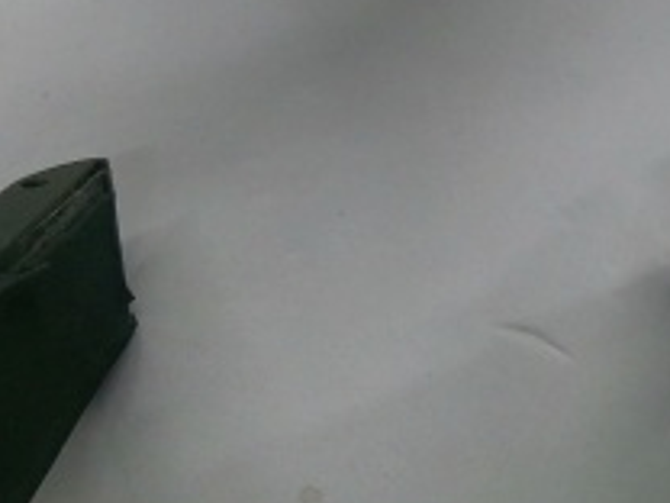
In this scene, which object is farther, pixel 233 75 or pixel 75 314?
pixel 233 75

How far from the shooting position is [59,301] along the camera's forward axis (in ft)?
0.254

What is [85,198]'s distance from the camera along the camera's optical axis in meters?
0.084

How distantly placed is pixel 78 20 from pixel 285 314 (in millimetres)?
66

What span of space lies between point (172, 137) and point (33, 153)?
0.022m

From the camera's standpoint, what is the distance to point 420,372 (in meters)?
0.099

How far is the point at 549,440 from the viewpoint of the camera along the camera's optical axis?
0.312ft

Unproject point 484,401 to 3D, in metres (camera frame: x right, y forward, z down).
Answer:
(0.021, 0.097, 0.021)

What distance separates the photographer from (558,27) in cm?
11.9

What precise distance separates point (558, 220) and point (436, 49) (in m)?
0.037

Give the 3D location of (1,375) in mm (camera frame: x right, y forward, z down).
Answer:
(-32, 69, 12)

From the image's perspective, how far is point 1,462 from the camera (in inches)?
2.73

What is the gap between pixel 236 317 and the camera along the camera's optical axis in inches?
4.05

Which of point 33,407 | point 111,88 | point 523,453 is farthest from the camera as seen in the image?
point 111,88

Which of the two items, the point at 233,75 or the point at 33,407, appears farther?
the point at 233,75

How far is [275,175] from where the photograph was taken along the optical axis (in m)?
0.111

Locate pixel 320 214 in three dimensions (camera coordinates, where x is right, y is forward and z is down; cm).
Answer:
(-0.2, 10.8, -0.6)

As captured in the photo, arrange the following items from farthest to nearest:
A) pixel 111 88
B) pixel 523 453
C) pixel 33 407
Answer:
pixel 111 88, pixel 523 453, pixel 33 407

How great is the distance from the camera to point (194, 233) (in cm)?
10.8

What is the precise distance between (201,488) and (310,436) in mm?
16

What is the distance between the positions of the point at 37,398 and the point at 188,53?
6.7cm

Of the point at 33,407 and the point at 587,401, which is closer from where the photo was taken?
the point at 33,407

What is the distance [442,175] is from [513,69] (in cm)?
2.4
